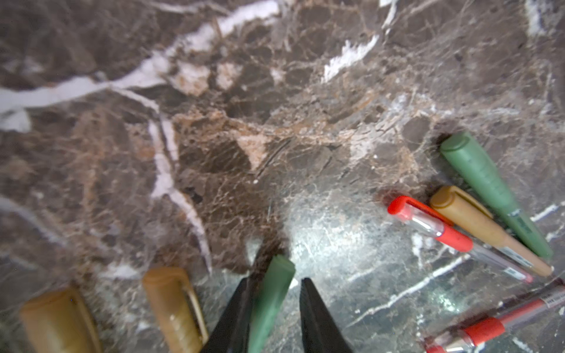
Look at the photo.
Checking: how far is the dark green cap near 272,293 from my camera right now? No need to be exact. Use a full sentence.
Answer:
Seen from the camera, the dark green cap near 272,293 lies at a depth of 9 cm.
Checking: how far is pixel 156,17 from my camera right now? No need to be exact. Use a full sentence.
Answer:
Seen from the camera, pixel 156,17 lies at a depth of 7 cm.
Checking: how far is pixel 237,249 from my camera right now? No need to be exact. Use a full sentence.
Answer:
Seen from the camera, pixel 237,249 lies at a depth of 10 cm.
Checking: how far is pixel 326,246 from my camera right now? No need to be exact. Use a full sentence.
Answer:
Seen from the camera, pixel 326,246 lies at a depth of 11 cm.
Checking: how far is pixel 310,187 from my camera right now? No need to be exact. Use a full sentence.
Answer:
Seen from the camera, pixel 310,187 lies at a depth of 10 cm.
